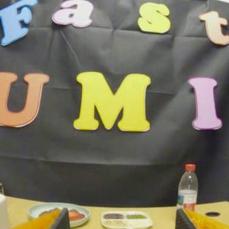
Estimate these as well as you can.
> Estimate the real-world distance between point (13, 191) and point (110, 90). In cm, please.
73.7 cm
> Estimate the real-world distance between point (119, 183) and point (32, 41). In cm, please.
95.4 cm
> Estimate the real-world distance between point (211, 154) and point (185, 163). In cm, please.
15.0 cm
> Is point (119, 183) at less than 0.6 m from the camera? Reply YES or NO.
NO
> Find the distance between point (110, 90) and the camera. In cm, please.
104.8 cm
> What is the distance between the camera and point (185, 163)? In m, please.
0.986 m
